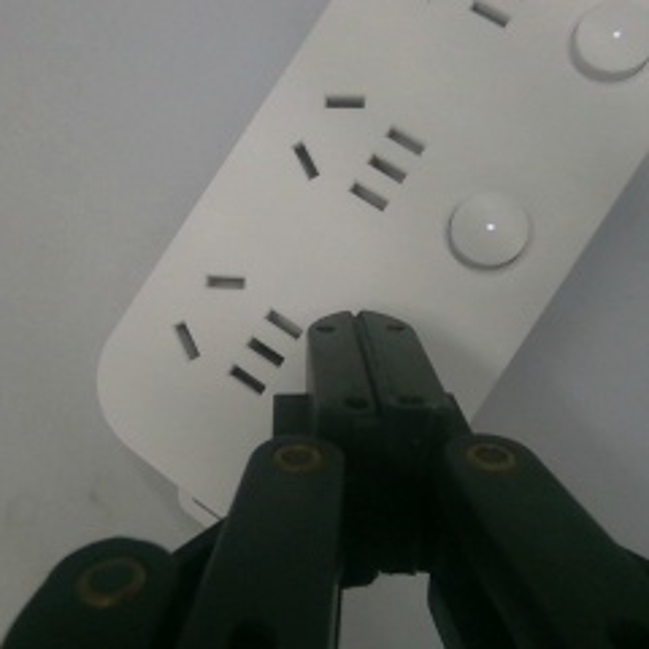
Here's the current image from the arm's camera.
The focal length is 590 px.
**If you stood in front of the camera facing into its lens, which hand would be on the side of the round white button near [488, 225]: right or left?**
left

**If the white power strip is the target, which direction of camera turn would worsen the aim, left or right?**
left

